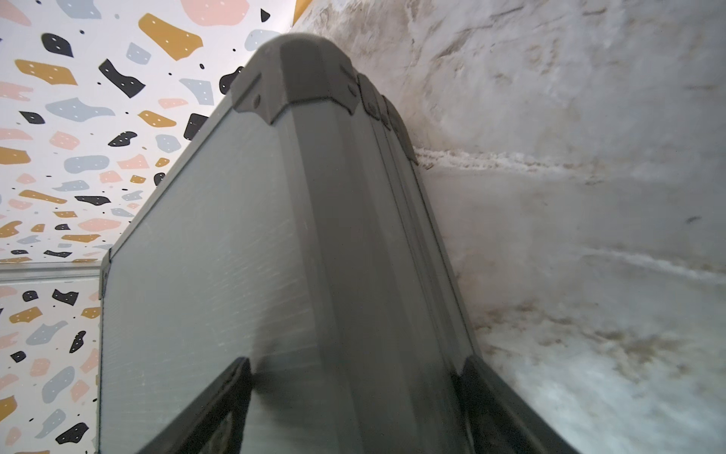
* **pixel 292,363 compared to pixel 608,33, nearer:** pixel 292,363
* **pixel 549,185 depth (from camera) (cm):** 12.8
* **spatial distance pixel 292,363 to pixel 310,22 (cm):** 28.7
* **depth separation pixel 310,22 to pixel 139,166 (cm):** 17.0
